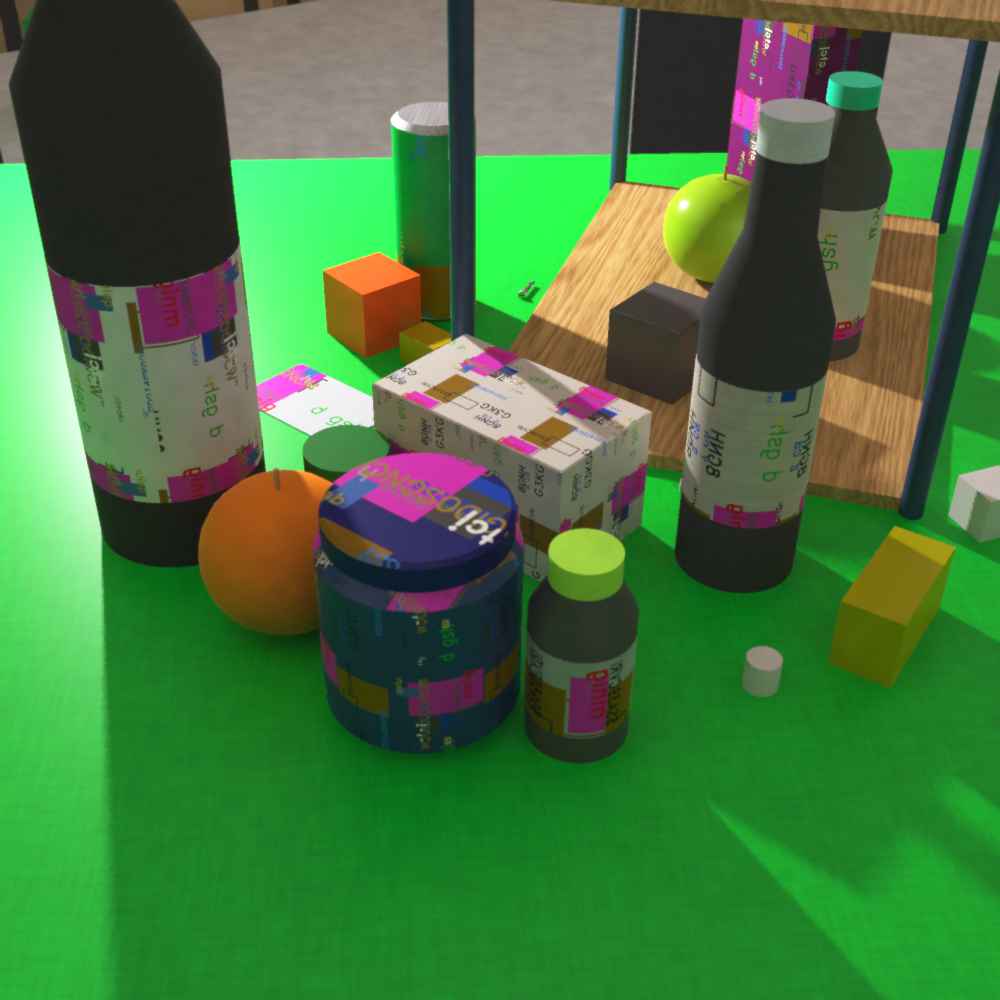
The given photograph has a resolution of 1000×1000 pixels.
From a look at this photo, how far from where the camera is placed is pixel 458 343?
701mm

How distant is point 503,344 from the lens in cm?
84.9

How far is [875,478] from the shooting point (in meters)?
0.71

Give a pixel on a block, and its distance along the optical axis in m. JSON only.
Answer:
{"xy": [654, 342], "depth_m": 0.758}

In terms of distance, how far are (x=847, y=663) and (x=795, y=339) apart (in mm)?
151

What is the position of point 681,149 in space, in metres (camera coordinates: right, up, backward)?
(0.362, 0.699, -2.597)

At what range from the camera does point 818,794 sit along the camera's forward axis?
1.760ft

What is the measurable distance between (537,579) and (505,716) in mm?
104

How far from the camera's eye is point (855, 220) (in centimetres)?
76.3

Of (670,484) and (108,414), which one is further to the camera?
(670,484)

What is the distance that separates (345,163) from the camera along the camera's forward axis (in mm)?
1107

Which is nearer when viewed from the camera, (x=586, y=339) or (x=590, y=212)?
(x=586, y=339)

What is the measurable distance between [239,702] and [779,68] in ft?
1.90

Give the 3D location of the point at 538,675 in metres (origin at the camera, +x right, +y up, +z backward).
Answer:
(0.016, -0.072, -0.532)

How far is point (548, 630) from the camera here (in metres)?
0.52

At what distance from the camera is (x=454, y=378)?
671 millimetres

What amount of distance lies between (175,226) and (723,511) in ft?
0.92

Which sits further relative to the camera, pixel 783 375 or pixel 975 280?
pixel 975 280
